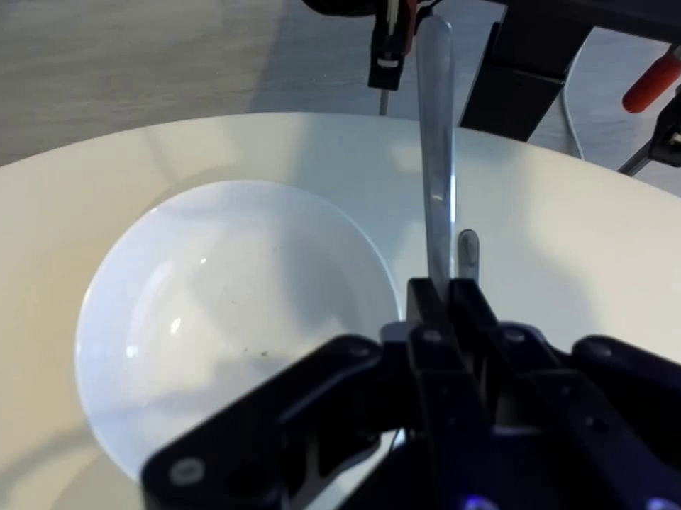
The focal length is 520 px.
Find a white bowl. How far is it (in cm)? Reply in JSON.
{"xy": [243, 275], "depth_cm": 33.2}
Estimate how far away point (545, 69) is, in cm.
48.1
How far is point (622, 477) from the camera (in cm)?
7.4
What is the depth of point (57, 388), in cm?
33.3
